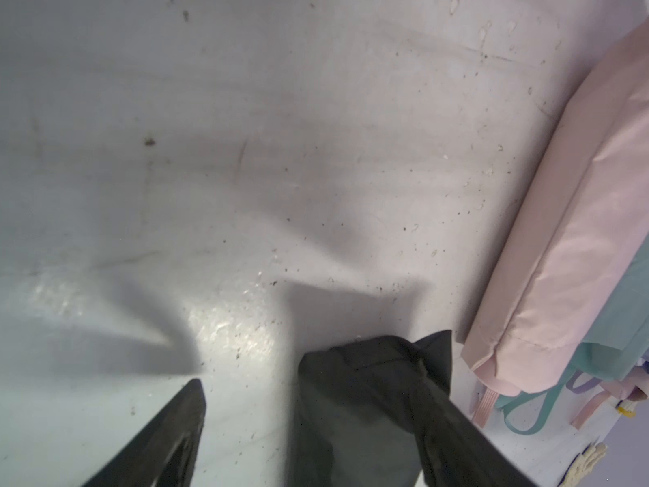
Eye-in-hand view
After going 10 centimeters forward, am I still short of the fabric at (632, 124)?
a: Yes b: No
b
From the jaws, how far left or right is the fabric at (632, 124)?
a: right: 13 centimeters b: left: 13 centimeters
a
vertical distance from gripper axis to the fabric at (632, 124) (gripper frame)?
a: down: 8 centimeters b: up: 8 centimeters
b
